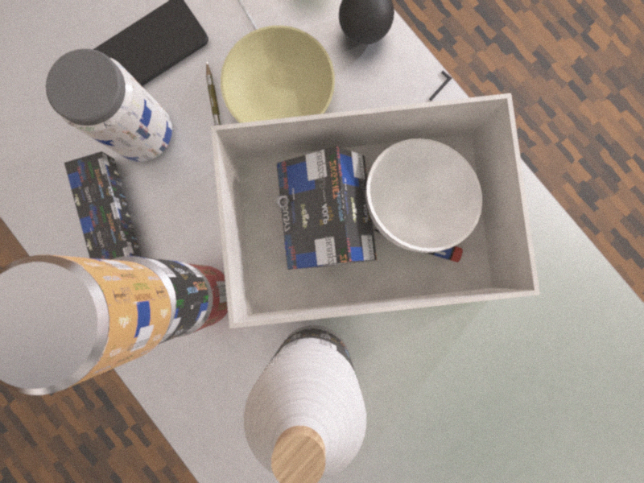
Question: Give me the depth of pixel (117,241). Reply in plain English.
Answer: 21.6 inches from the camera.

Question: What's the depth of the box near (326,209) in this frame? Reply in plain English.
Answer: I'd estimate 19.5 inches.

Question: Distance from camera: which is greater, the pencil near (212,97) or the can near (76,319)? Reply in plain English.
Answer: The pencil lies farther out.

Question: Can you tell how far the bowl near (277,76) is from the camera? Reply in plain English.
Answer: Approximately 23.4 inches.

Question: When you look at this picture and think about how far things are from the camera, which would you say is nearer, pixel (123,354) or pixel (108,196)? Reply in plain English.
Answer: Pixel (123,354) is in front.

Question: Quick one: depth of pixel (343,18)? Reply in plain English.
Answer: Close to 21.8 inches.

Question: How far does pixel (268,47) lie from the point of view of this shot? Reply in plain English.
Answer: I'd estimate 23.2 inches.

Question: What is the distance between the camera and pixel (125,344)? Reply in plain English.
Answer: 11.0 inches.

